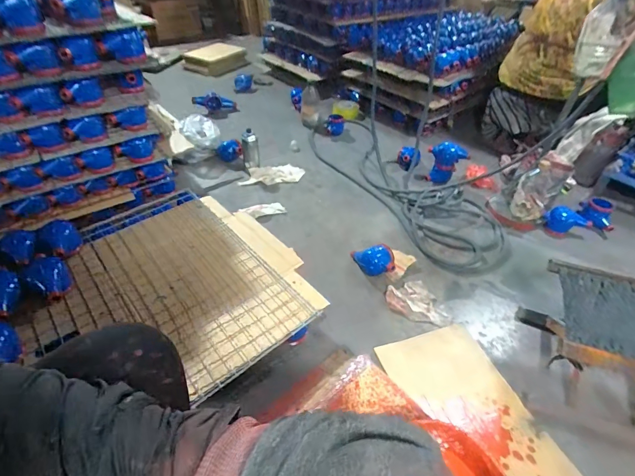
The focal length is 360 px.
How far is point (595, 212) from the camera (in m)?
1.24
